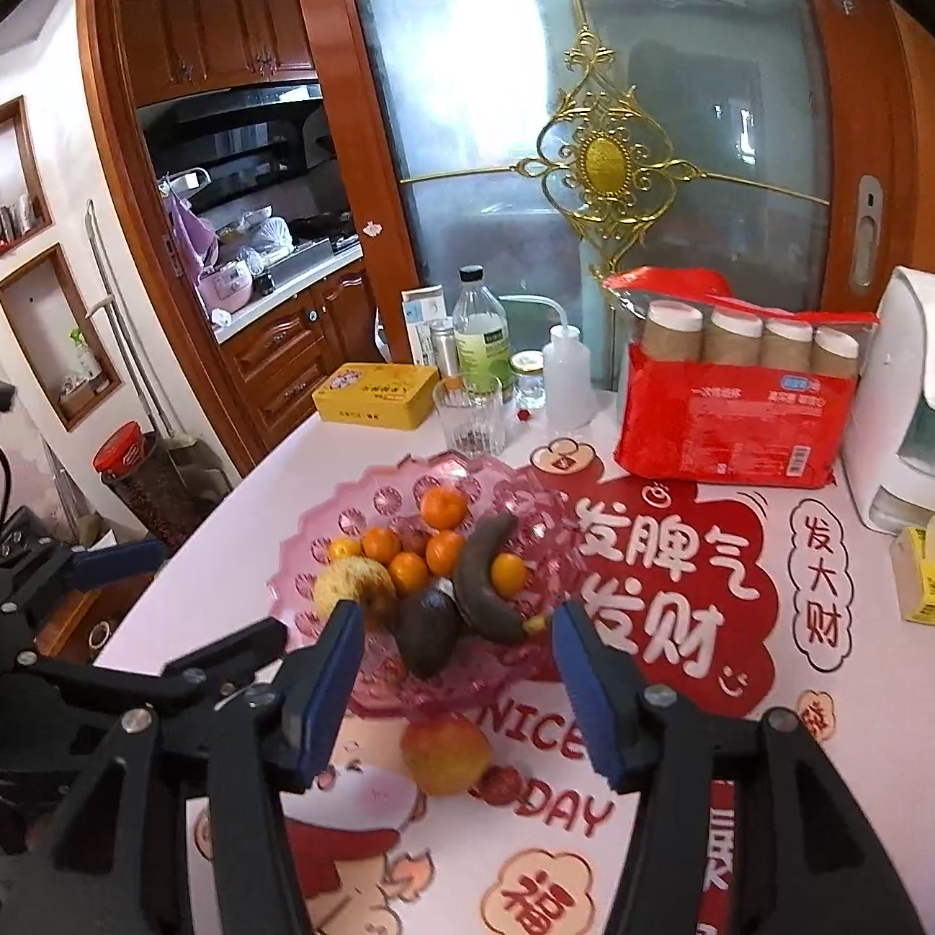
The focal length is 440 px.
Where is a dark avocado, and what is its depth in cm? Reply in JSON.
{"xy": [428, 629], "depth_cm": 33.5}
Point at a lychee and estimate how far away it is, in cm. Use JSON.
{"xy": [498, 784], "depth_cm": 26.5}
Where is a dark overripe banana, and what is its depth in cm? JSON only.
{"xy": [482, 579], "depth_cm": 36.2}
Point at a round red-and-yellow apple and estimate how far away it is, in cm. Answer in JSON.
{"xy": [446, 752], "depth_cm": 25.8}
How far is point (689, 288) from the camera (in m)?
0.36
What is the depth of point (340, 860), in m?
0.25
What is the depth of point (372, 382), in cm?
64.7
